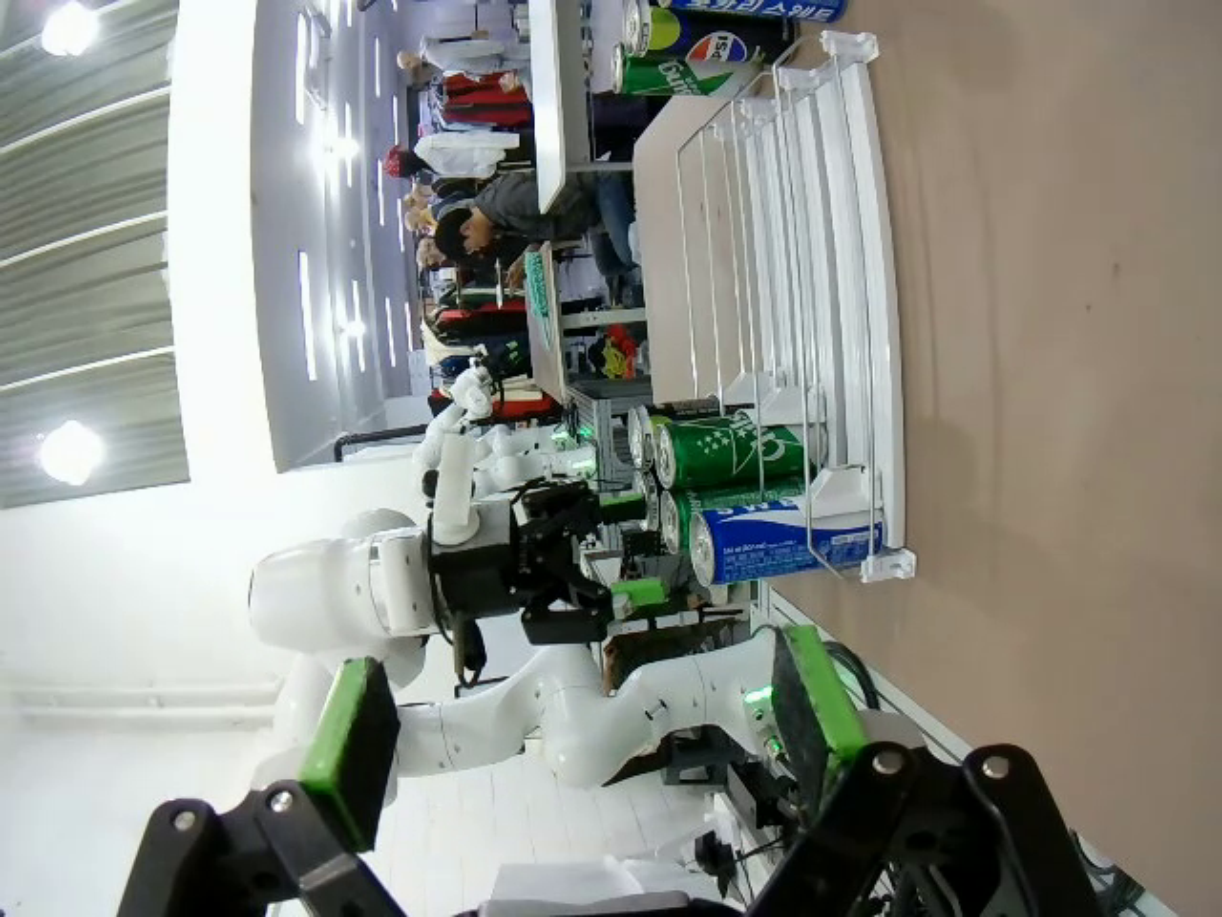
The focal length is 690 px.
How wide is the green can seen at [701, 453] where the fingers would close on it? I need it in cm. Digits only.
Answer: 5.0
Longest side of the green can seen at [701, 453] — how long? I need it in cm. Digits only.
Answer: 12.0
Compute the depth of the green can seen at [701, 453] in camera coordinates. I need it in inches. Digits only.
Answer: 20.2
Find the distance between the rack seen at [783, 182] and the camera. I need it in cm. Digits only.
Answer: 54.8
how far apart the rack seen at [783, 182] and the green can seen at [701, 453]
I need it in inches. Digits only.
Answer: 10.0
